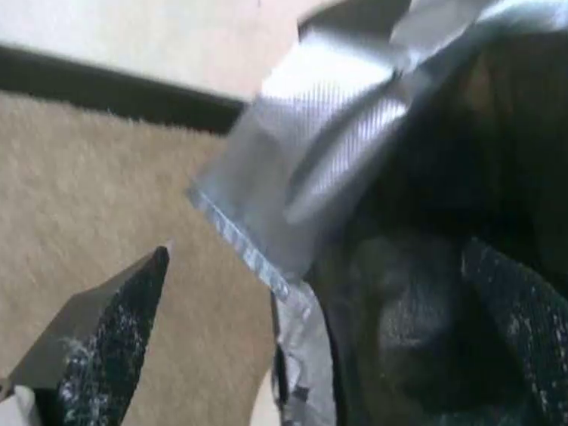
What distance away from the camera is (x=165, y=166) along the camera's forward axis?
49.5 centimetres

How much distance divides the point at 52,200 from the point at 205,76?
0.705 ft

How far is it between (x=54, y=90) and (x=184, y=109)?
159 mm

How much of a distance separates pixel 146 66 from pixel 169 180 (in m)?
0.11

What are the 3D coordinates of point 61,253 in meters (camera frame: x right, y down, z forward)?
(-0.243, 0.033, 0.403)

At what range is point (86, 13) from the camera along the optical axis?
1.363 feet

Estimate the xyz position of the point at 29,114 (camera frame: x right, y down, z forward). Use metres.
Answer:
(-0.313, -0.091, 0.456)

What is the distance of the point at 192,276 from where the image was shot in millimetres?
446

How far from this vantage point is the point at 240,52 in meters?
0.48

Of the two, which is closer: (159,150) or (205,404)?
(205,404)

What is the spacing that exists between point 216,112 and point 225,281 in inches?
7.23

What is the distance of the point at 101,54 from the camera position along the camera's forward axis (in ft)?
1.47

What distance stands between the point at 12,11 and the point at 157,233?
0.23 meters

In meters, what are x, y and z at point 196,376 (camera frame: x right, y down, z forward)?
(-0.096, 0.134, 0.401)

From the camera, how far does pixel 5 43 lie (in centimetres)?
42.2

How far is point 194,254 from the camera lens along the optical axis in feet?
1.51

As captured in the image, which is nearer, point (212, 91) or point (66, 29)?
point (66, 29)

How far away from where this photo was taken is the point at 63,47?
43.5 cm

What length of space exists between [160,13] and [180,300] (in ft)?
0.82

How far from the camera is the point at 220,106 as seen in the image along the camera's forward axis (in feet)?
1.71

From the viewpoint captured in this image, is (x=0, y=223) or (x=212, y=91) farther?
(x=212, y=91)
